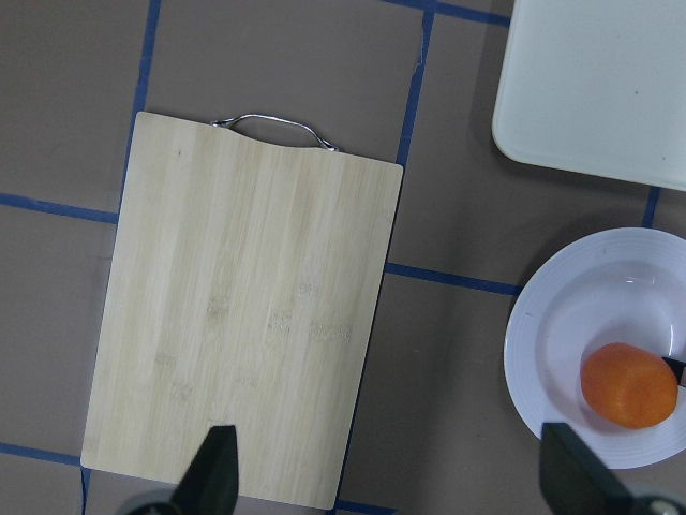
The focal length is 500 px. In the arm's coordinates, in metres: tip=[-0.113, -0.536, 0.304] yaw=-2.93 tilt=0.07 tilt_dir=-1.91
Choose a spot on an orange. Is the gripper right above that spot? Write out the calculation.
Orange: at (629, 386)
Spot straight below the gripper: (349, 303)
Gap right in the image ≈ 0.235 m
Gap up in the image ≈ -0.069 m
Image right, in the arm's axes = (cos(yaw), sin(yaw)) = (cos(-2.93), sin(-2.93)) = (-0.978, -0.210)
Image up, in the arm's axes = (-sin(yaw), cos(yaw)) = (0.210, -0.978)
Move = gap right × image right + gap up × image up = 0.235 × (-0.978, -0.210) + (-0.069) × (0.210, -0.978) = (-0.244, 0.018) m
New position = tip + move = (-0.113, -0.536) + (-0.244, 0.018) = (-0.357, -0.518) m
Length of the move = √((-0.244)² + 0.018²) = 0.245 m
Lined up (within 0.02 m)? 0.245 ≥ 0.02, so no
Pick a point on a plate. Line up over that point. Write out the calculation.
Plate: at (613, 287)
Spot straight below the gripper: (349, 303)
Gap right in the image ≈ 0.248 m
Gap up in the image ≈ 0.011 m
Image right, in the arm's axes = (cos(yaw), sin(yaw)) = (cos(-2.93), sin(-2.93)) = (-0.978, -0.210)
Image up, in the arm's axes = (-sin(yaw), cos(yaw)) = (0.210, -0.978)
Move = gap right × image right + gap up × image up = 0.248 × (-0.978, -0.210) + 0.011 × (0.210, -0.978) = (-0.240, -0.063) m
New position = tip + move = (-0.113, -0.536) + (-0.240, -0.063) = (-0.353, -0.599) m
Length of the move = √((-0.240)² + (-0.063)²) = 0.248 m
Already lined up (within 0.02 m)? 0.248 ≥ 0.02, so no
